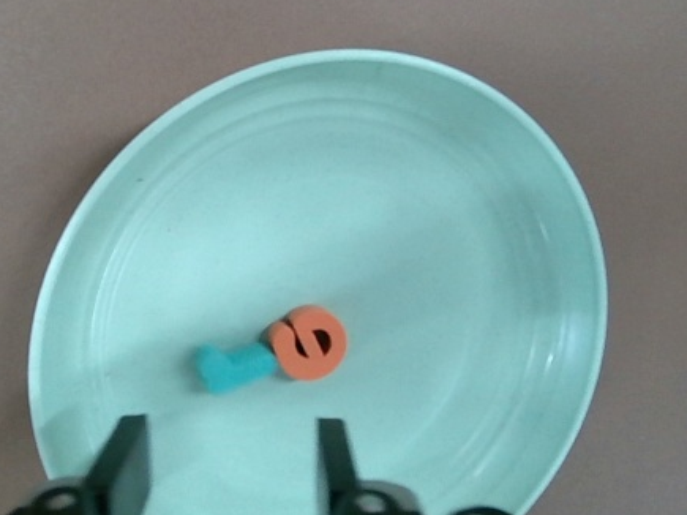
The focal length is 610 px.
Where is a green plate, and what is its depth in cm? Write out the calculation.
Location: (371, 187)
Opposite edges: (35, 428), (589, 211)
Size in the image = √((589 - 35)² + (428 - 211)²) = 595 px
Actual size ≈ 19.3 cm
Distance = focal length · actual size / size in the image = 610 · 19.3 / 595 = 19.8 cm
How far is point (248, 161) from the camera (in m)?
0.199
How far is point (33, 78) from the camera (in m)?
0.186
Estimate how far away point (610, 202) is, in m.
0.246
